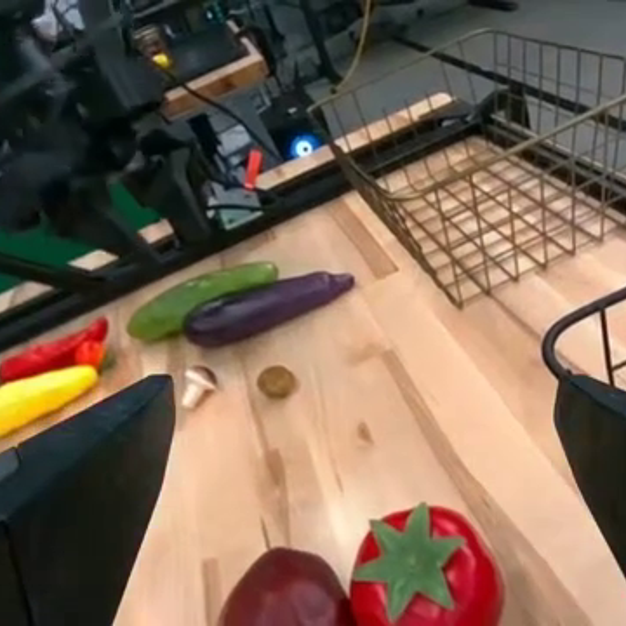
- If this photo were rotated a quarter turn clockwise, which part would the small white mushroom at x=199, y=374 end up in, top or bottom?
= top
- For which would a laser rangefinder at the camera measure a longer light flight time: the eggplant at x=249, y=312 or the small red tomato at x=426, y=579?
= the eggplant
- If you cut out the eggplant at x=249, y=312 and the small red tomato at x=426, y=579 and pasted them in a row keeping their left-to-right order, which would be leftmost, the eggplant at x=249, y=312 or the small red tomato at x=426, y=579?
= the eggplant
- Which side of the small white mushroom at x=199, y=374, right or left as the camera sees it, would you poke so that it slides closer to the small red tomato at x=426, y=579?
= left
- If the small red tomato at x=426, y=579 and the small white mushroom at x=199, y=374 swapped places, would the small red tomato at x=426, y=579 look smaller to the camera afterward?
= yes
